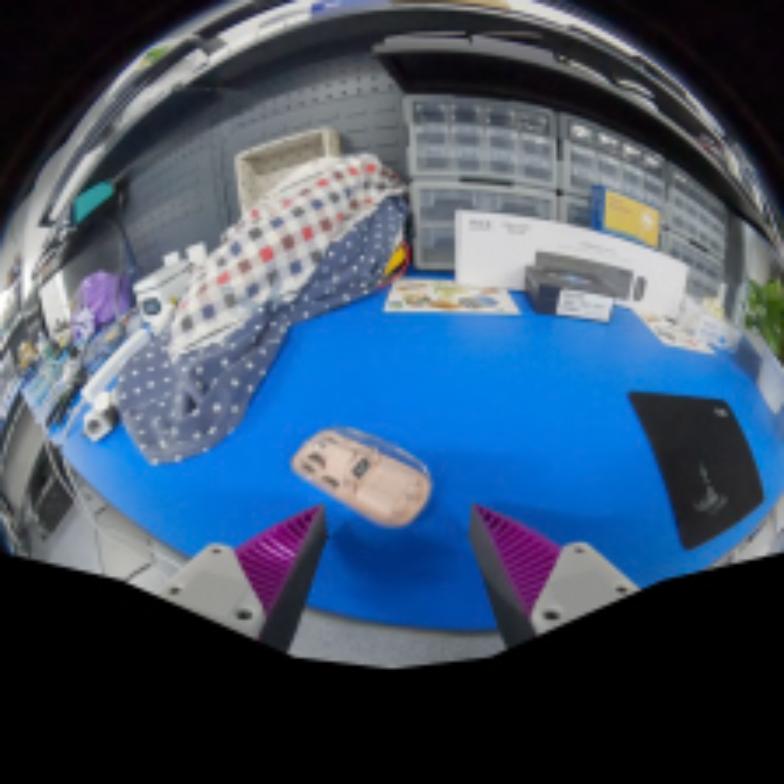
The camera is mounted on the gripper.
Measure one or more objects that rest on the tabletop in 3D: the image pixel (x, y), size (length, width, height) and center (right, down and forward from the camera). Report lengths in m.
1. beige computer mouse: [351, 467]; [0.110, 0.062, 0.018]; [-0.022, 0.059, 0.230] m

